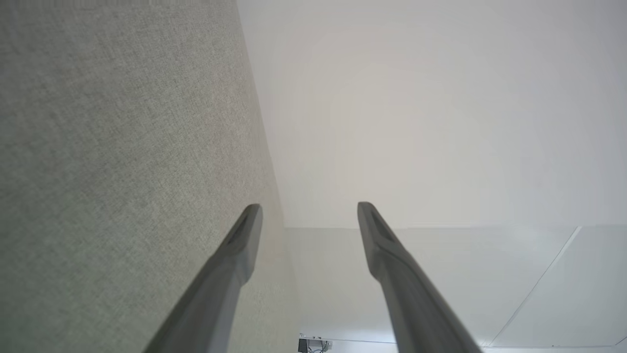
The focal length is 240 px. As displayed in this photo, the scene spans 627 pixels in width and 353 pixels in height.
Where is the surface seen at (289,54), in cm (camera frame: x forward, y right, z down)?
(52.8, -4.9, -25.6)

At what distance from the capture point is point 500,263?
780 mm

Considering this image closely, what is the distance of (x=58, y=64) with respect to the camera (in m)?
0.097

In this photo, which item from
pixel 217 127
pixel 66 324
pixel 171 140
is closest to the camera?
pixel 66 324

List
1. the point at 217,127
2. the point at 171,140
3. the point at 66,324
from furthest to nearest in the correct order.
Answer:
the point at 217,127 > the point at 171,140 > the point at 66,324

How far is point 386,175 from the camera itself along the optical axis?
2.215ft

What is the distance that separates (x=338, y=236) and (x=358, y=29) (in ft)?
2.145

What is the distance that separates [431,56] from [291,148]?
0.393m

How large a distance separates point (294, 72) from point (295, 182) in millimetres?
321

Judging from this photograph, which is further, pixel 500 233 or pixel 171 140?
pixel 500 233

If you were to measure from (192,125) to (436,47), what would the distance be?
498 mm

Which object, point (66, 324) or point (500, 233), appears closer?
point (66, 324)

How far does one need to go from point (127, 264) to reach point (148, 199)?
39 millimetres

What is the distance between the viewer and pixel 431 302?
63 mm

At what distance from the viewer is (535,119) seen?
19.91 inches

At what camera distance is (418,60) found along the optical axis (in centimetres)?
49.6

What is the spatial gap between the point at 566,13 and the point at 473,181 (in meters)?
0.389

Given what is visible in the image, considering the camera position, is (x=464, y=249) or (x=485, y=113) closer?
(x=485, y=113)

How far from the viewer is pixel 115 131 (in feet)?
0.408

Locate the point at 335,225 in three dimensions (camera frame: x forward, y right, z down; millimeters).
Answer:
(817, 82, 187)

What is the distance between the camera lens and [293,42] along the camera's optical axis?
0.512 meters

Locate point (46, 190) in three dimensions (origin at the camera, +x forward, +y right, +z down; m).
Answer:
(0.096, -0.112, 0.009)

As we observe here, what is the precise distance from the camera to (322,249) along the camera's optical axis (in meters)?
0.897
